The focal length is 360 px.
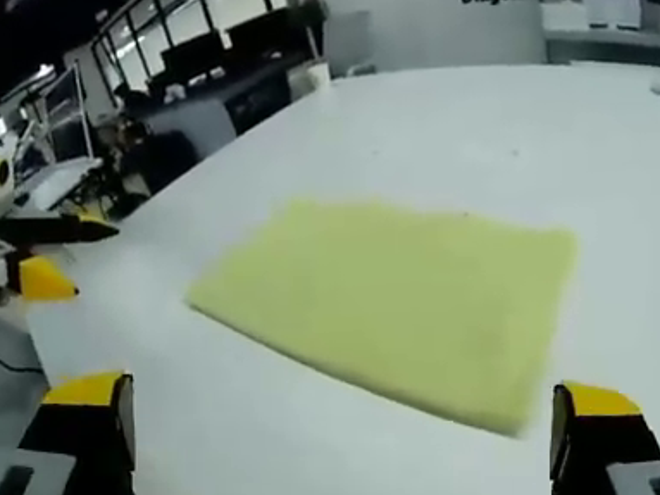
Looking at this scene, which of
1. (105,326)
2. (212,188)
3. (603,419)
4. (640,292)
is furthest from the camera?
(212,188)

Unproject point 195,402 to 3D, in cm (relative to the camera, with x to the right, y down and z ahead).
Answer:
(-12.0, 14.1, 29.3)

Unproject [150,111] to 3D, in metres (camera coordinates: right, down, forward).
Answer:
(-1.475, -1.084, 2.581)

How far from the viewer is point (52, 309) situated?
19.62 inches

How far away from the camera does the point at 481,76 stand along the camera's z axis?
2.699 ft

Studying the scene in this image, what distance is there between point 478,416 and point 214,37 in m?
3.258

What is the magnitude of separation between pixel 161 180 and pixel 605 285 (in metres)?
3.008

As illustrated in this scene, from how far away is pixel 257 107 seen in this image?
2.361 m

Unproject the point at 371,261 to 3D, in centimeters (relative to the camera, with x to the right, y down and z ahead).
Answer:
(4.3, 1.5, 37.7)

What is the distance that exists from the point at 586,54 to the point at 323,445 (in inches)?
101.54

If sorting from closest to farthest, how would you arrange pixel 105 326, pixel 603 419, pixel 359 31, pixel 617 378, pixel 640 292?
1. pixel 603 419
2. pixel 617 378
3. pixel 640 292
4. pixel 105 326
5. pixel 359 31

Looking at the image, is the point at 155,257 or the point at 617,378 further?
the point at 155,257

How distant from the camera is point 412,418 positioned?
0.233m

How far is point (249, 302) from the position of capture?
38.1 centimetres

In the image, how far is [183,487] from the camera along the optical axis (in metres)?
0.225

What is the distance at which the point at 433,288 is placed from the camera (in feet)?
1.055

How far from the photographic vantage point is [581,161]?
40.6 centimetres

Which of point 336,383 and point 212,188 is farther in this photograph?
point 212,188

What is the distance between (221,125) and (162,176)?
0.805 meters

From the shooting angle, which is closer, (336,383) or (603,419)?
(603,419)

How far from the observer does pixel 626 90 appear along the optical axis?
550mm

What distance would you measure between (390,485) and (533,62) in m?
2.702

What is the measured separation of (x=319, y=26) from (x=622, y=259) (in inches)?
107.08
